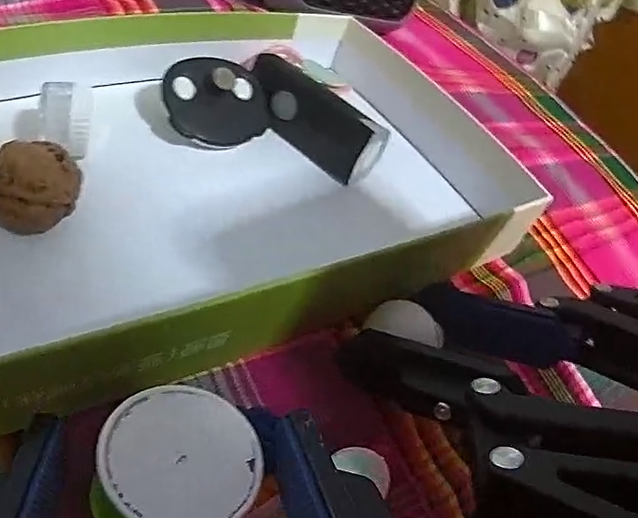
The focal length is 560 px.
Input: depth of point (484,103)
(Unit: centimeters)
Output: Close to 36.9 cm.
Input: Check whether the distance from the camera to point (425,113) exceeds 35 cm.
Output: Nope.
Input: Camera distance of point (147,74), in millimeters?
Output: 233 mm.
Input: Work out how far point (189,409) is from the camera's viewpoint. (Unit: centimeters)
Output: The camera is 11.1 cm from point (189,409).
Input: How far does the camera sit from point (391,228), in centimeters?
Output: About 22.8 cm.
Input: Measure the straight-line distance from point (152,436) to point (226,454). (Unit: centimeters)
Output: Around 1.6 cm.
